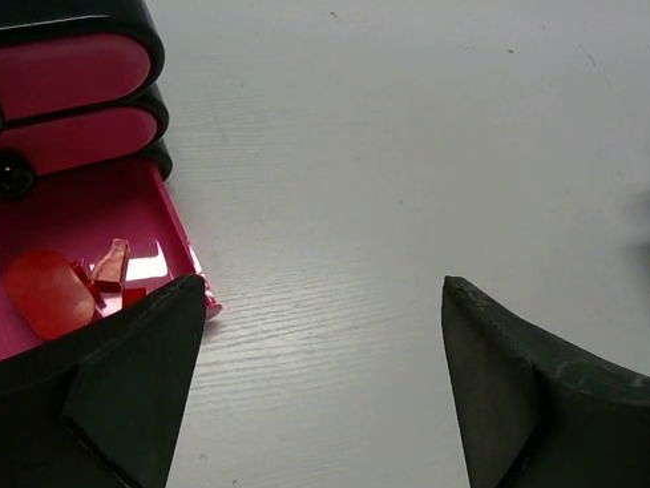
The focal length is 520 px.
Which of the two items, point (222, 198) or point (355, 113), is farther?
point (355, 113)

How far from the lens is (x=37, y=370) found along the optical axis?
0.267ft

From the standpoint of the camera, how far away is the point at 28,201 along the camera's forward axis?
379 mm

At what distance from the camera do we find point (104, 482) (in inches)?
3.58

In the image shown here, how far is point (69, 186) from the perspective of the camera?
38.9 cm

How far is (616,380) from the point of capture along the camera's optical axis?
0.074 meters

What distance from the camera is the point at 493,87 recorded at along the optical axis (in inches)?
21.62

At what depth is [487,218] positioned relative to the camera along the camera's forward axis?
478 millimetres

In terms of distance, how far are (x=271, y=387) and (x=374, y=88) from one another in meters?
0.302

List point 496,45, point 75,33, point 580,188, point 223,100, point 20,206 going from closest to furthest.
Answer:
1. point 75,33
2. point 20,206
3. point 223,100
4. point 580,188
5. point 496,45

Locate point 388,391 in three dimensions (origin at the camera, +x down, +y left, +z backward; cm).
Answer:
(11.1, -4.8, -39.5)

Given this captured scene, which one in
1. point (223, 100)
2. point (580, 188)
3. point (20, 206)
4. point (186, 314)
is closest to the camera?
point (186, 314)

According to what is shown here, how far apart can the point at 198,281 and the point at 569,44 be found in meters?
0.619

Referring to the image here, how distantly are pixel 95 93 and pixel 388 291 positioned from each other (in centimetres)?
25.8

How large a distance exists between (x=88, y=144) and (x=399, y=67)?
32.6 centimetres

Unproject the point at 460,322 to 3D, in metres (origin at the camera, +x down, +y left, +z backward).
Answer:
(0.019, -0.032, -0.123)

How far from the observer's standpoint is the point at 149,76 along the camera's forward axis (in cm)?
29.2

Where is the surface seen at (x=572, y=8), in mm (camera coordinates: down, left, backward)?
(-297, -313, -637)

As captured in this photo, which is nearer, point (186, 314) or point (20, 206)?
point (186, 314)

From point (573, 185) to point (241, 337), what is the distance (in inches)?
14.29

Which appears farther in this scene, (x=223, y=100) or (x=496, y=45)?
(x=496, y=45)

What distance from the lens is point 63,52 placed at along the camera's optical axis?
0.252m

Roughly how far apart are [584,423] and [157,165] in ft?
1.178
